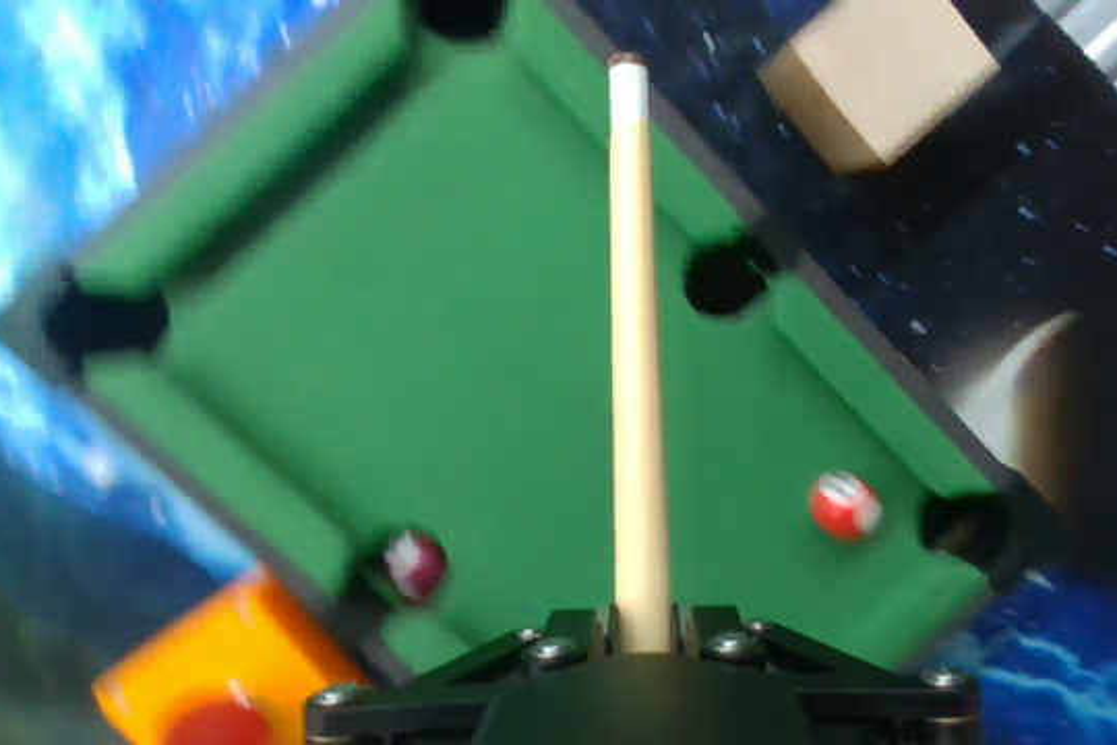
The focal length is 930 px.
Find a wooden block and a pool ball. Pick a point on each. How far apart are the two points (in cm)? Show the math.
Wooden block: pixel (886, 63), depth ~ 35.3 cm
Pool ball: pixel (844, 505), depth ~ 37.2 cm
Offset in the image plane ~ 17.0 cm
Depth offset = 37.2 - 35.3 = 1.9 cm
Distance = sqrt(offset in the image plane**2 + depth offset**2) = sqrt(17.0**2 + 1.9**2) = 17.1 cm
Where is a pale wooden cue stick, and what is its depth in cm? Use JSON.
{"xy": [642, 570], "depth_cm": 16.4}
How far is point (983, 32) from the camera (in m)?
0.414
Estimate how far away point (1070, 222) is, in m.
0.431
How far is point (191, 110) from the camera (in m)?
0.380
